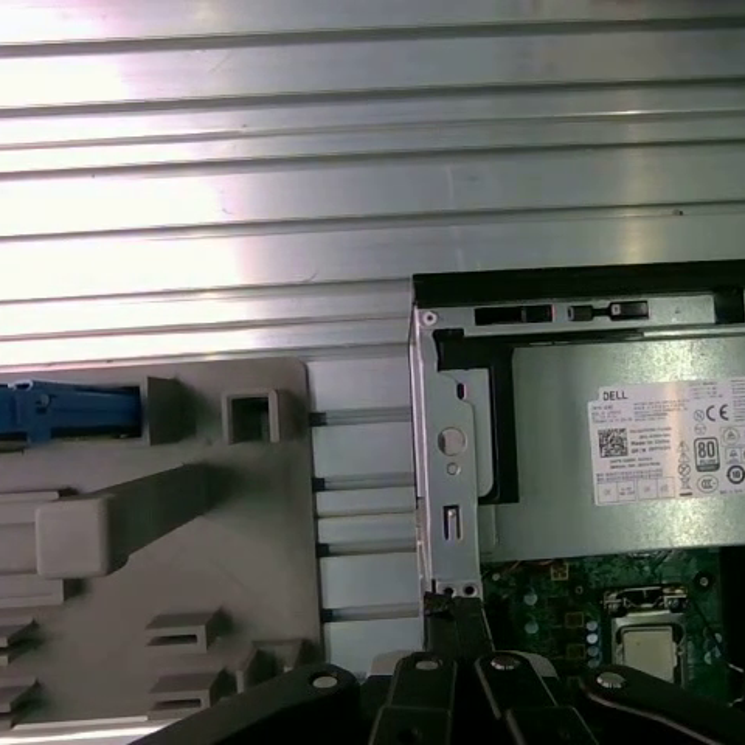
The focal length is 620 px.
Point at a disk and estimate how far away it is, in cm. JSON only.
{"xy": [53, 410], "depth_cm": 25.3}
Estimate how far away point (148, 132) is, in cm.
37.9
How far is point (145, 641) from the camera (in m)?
0.344
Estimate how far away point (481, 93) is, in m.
0.385
